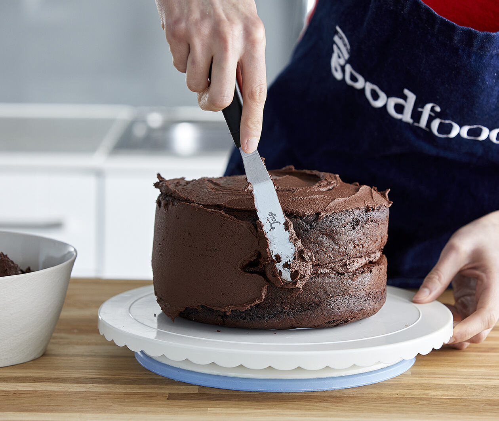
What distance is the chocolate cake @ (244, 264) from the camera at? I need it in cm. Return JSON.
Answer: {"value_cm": 70.9}
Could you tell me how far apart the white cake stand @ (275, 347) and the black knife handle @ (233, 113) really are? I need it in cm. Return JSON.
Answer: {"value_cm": 19.3}
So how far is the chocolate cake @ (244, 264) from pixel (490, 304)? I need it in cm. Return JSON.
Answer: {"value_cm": 25.1}
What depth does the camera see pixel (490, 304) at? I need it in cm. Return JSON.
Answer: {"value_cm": 79.6}
